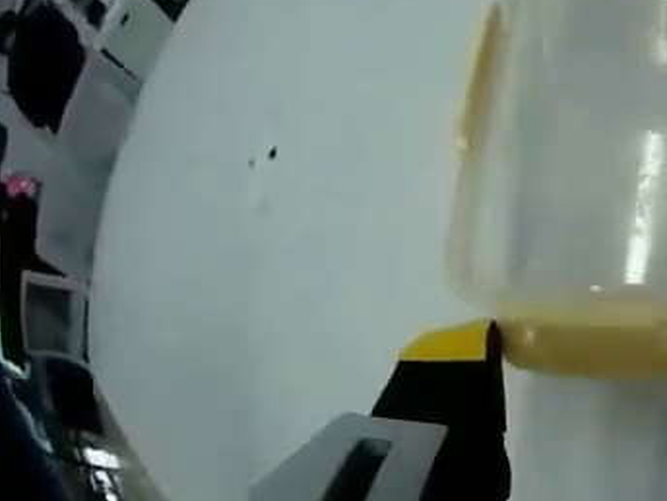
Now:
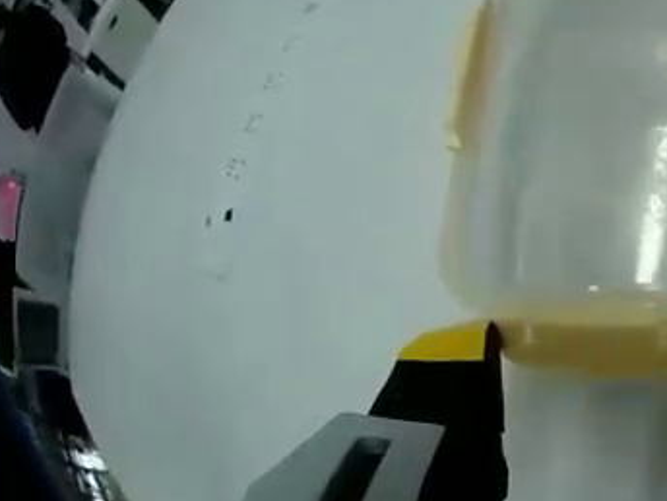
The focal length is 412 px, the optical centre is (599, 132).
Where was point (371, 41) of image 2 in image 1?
[402, 6]
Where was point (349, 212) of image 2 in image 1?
[387, 141]
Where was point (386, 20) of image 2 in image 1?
out of view
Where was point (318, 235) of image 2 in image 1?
[358, 163]
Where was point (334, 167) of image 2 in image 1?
[372, 107]
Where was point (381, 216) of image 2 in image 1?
[415, 141]
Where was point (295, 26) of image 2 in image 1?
out of view
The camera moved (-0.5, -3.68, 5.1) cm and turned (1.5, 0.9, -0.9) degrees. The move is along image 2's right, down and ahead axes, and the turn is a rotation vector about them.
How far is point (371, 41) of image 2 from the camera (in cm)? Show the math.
Match in image 1: (402, 6)
Lens distortion: too large to triangulate
Estimated depth ≈ 27.4 cm
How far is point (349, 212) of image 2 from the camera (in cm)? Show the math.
Match in image 1: (387, 141)
Lens distortion: too large to triangulate
Estimated depth ≈ 21.0 cm
